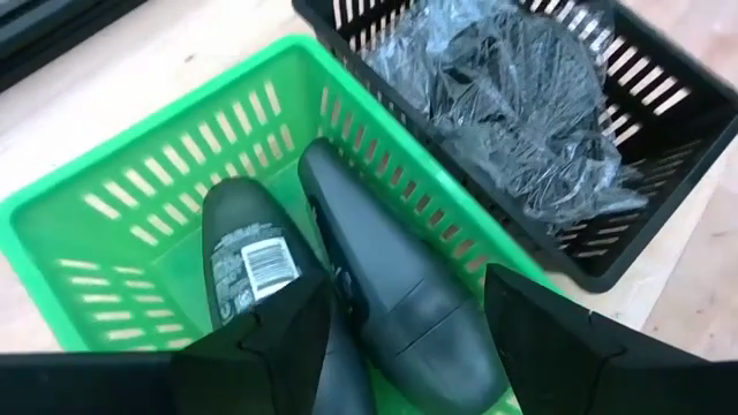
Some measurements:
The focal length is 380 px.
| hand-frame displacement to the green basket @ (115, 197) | 0.093 m left, then 0.019 m up, then 0.017 m forward |
